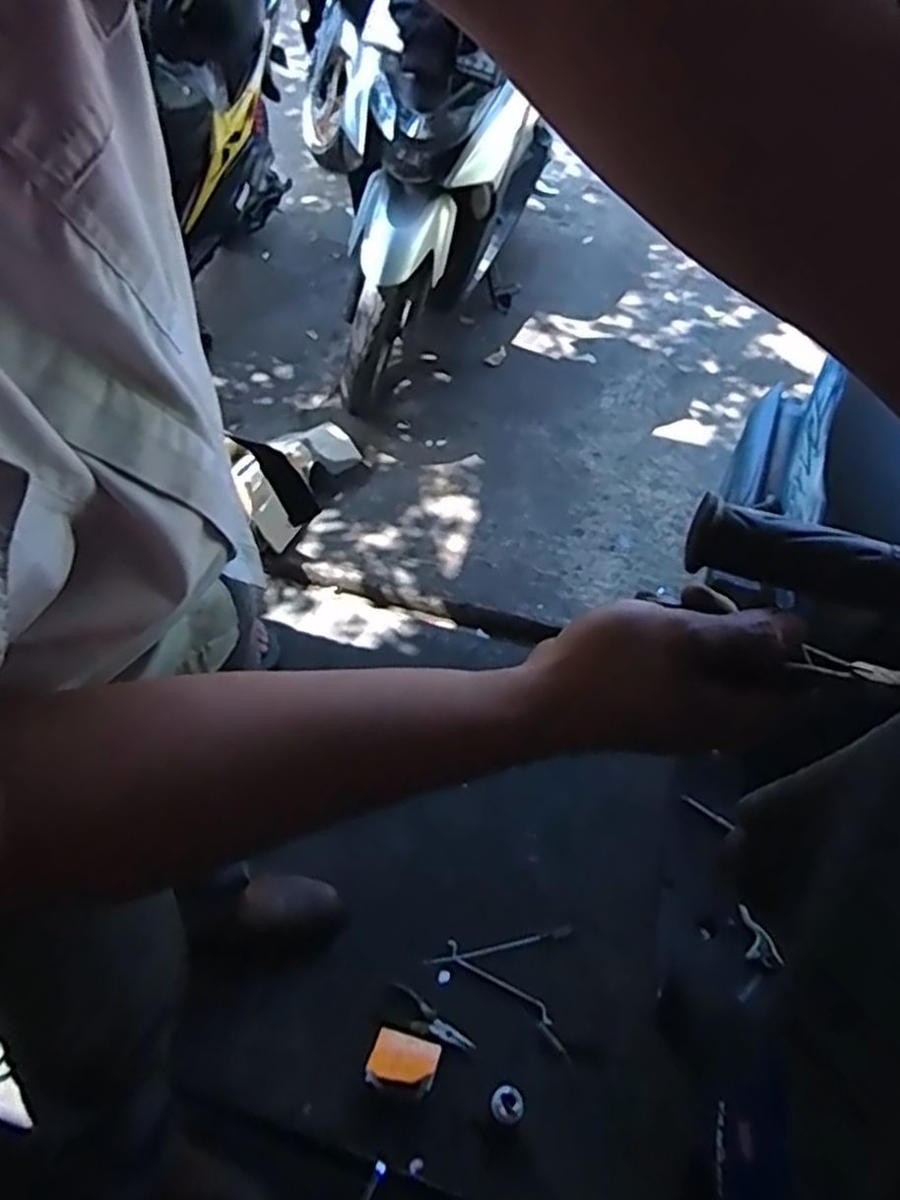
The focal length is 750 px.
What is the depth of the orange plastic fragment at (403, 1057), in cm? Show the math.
Edge pixels: (370, 1051), (436, 1071)
Real span ≈ 9.5 cm
Span in the image = √((436 - 370)² + (1071 - 1051)²) = 69 px
Distance from the camera = focal length · real span / span in the image = 750 · 9.5 / 69 = 103.3 cm
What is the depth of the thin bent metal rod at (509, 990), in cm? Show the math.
Edge pixels: (447, 940), (561, 939)
Real span ≈ 17.1 cm
Span in the image = √((561 - 447)² + (940 - 939)²) = 114 px
Distance from the camera = focal length · real span / span in the image = 750 · 17.1 / 114 = 112.5 cm
